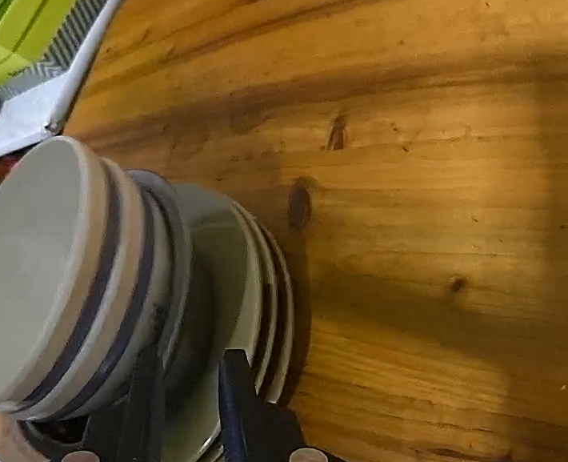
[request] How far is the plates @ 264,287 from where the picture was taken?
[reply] 18.5cm
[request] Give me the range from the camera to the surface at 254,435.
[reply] 8.7cm
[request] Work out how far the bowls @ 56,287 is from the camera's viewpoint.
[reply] 13.6cm
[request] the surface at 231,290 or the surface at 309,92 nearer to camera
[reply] The surface at 231,290
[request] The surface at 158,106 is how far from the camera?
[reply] 35.0cm
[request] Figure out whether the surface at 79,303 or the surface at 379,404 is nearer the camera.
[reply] The surface at 79,303
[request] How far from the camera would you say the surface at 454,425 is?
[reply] 14.8cm
